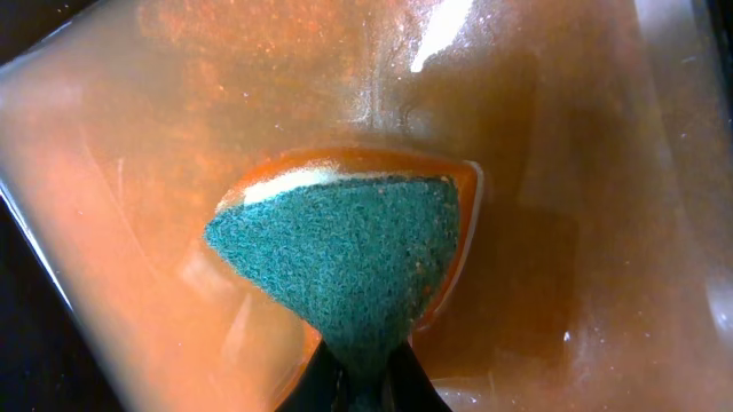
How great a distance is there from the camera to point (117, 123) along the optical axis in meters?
0.097

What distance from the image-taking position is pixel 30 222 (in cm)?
11.2

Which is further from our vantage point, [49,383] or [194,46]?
[49,383]

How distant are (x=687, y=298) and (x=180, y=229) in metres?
0.122

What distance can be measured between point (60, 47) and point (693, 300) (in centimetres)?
16.1

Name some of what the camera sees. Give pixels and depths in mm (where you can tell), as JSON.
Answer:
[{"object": "sponge", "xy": [344, 258], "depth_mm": 75}, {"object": "brown water", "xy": [550, 206]}]

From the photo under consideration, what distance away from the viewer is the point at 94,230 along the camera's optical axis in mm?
107

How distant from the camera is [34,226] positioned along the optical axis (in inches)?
4.40

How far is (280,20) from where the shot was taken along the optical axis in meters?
0.082

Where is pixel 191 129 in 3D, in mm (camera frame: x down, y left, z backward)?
(-19, 43, -93)

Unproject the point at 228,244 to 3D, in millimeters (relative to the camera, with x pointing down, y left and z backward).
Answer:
(9, 30, -82)

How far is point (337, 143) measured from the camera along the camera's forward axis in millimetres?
87

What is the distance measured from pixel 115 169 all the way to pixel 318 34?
0.067 meters

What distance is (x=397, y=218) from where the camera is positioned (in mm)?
75

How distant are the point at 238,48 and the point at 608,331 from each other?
0.107 m

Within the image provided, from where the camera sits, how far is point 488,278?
3.44 inches

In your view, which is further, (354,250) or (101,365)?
(101,365)

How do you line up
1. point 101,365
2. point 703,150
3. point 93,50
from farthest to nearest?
point 101,365 → point 93,50 → point 703,150
